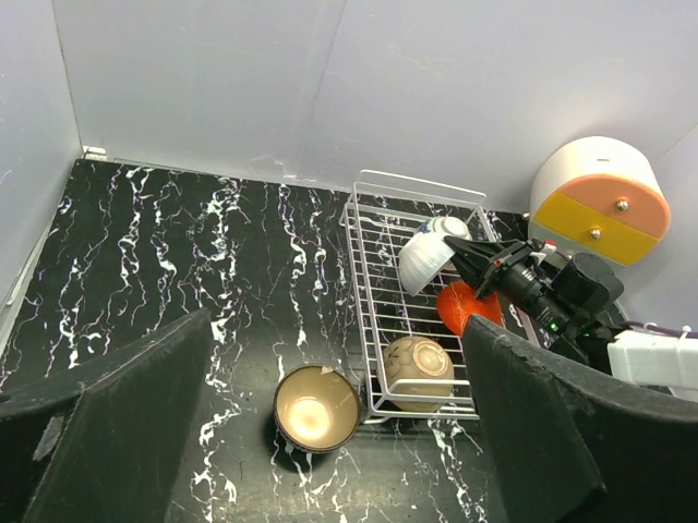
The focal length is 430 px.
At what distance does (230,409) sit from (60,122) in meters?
0.541

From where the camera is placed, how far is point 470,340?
5.47 inches

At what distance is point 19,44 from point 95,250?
11.24 inches

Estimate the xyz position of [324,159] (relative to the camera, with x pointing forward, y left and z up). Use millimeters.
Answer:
(866, 34, 213)

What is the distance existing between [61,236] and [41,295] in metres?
0.109

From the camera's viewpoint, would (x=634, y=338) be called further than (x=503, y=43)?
No

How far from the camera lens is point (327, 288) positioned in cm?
73.3

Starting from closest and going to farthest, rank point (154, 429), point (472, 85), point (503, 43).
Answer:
point (154, 429) < point (503, 43) < point (472, 85)

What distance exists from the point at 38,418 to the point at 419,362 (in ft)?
1.751

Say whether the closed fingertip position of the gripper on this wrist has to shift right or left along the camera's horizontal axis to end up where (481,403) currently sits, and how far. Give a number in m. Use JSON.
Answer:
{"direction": "right", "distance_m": 0.044}

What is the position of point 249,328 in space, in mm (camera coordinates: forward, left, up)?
(642, 138, -96)

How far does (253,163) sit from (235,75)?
0.583ft

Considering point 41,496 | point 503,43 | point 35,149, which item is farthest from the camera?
point 503,43

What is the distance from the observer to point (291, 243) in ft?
2.544

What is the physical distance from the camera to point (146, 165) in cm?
79.7

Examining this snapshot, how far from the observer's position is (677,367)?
1.503ft

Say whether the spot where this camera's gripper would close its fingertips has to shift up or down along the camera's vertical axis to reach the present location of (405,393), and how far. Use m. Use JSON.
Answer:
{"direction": "down", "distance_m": 0.149}

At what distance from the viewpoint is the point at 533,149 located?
0.912 m

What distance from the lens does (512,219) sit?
1028mm

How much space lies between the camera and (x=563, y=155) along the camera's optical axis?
88.6 centimetres

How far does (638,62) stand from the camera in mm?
781

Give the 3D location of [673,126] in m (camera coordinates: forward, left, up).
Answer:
(0.885, -0.697, 0.289)

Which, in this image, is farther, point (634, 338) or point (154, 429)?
point (634, 338)

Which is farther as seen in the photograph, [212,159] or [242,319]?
[212,159]

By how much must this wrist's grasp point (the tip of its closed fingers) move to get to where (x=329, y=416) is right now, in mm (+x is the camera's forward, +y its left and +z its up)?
(420, 13, -184)

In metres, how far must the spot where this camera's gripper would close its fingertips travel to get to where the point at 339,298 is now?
0.580

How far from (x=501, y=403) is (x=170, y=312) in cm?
58.9
